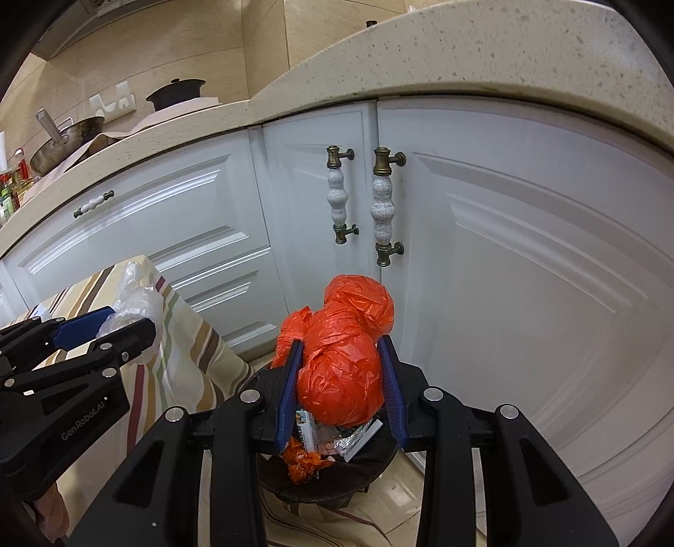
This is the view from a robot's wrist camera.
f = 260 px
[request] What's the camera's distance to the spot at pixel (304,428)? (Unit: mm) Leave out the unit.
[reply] 387
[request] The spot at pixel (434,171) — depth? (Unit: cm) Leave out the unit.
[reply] 18.5
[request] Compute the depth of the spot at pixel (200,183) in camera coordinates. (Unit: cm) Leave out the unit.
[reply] 48.5
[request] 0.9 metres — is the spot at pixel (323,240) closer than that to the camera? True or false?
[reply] true
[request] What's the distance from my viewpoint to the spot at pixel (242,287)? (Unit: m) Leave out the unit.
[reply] 0.674
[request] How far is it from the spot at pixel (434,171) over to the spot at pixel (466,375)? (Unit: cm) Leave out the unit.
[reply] 20.3
